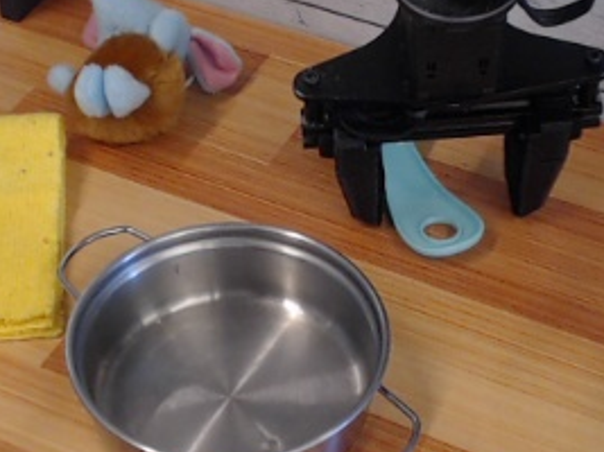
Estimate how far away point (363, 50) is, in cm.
45.3
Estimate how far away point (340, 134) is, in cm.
45.2
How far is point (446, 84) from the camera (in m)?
0.435
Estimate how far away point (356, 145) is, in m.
0.453
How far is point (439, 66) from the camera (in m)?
0.428
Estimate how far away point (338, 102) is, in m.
0.455
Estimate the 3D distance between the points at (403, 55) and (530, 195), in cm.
7.2
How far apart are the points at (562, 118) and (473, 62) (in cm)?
4.3
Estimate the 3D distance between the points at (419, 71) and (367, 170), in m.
0.048
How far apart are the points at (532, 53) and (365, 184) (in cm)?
7.2
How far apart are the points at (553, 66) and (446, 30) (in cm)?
4.9
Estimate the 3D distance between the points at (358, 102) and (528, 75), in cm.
5.6
